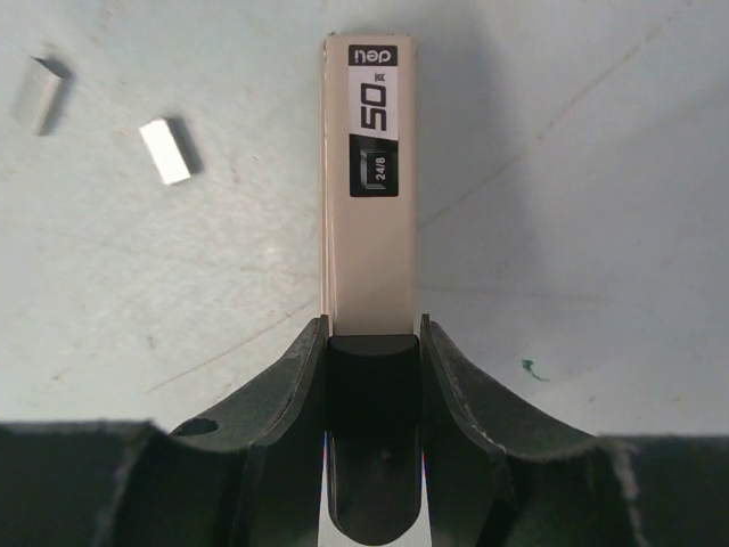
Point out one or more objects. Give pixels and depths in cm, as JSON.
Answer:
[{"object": "staples", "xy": [165, 149], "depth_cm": 18.7}, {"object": "beige stapler", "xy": [370, 172], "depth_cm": 13.0}]

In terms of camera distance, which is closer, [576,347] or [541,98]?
[541,98]

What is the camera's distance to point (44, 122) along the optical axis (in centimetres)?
19.7

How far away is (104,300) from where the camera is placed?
8.53 inches

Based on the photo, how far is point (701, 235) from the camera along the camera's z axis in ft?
0.508

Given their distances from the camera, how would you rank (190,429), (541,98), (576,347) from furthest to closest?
(576,347) → (541,98) → (190,429)

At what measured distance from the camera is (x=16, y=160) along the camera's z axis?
206 mm

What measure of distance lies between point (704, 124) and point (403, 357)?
11.7cm

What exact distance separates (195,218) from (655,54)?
168 millimetres

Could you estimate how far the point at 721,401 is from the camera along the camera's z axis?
0.553ft

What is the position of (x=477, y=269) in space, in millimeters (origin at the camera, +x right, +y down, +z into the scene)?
(41, -1, 175)

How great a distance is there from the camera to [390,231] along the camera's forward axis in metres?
0.131

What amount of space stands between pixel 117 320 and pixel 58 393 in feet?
0.189

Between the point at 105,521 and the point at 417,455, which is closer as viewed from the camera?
the point at 105,521

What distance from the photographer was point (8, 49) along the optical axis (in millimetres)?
192

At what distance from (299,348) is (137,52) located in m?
0.136

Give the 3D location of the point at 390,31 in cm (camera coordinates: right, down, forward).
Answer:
(0.8, -7.9, 15.9)

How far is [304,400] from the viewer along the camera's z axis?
88 mm
